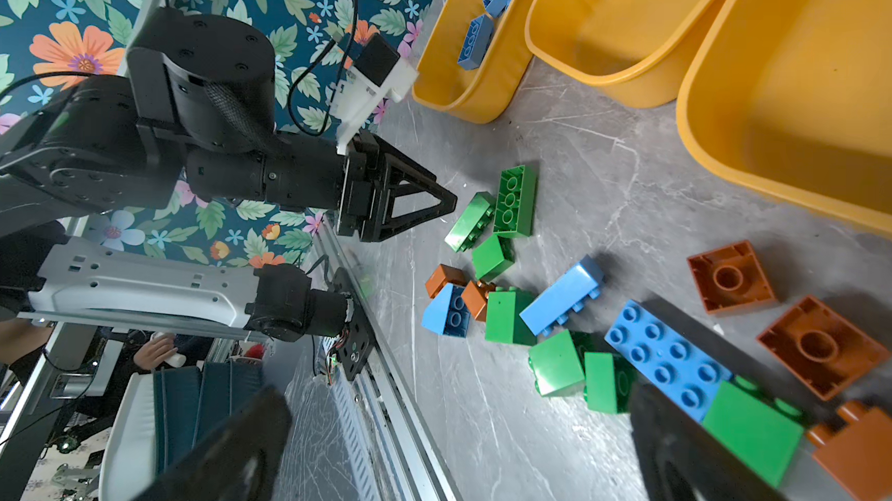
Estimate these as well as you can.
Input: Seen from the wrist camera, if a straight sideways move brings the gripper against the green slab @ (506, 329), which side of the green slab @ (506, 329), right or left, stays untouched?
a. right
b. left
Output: a. right
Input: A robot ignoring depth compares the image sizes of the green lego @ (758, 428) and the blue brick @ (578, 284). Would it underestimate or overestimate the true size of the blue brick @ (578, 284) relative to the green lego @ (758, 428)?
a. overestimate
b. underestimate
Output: b. underestimate
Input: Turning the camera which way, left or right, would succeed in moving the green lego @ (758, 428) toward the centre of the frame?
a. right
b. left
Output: a. right
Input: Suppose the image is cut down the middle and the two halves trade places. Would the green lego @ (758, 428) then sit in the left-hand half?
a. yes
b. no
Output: a. yes
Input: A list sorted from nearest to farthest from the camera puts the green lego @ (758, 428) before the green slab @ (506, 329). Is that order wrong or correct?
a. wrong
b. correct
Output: b. correct
